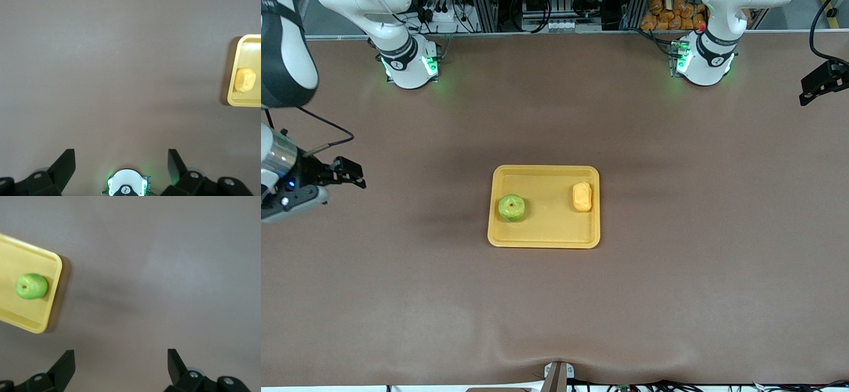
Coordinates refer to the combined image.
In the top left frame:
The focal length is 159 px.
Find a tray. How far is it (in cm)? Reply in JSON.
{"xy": [249, 99], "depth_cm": 62.7}
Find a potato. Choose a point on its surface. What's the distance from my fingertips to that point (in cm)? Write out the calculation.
Where the fingertips would meet: pixel (121, 159), depth: about 16.4 cm
Potato: pixel (245, 79), depth: about 56.8 cm
Ahead = object depth - fingertip depth = 56.8 - 16.4 = 40.4 cm
Right of the fingertips: about 42.2 cm
Down from the fingertips: about -13.4 cm
Total distance = sqrt(ahead^2 + right^2 + down^2) = sqrt(40.4^2 + 42.2^2 + (-13.4)^2) = 59.9 cm
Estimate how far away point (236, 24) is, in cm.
55.8
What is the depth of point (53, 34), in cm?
59.4
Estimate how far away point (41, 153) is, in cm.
73.5
